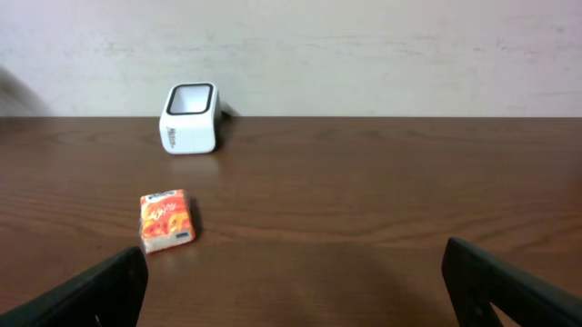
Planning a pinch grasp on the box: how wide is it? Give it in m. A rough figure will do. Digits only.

0.05

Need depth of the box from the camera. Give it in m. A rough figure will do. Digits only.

0.32

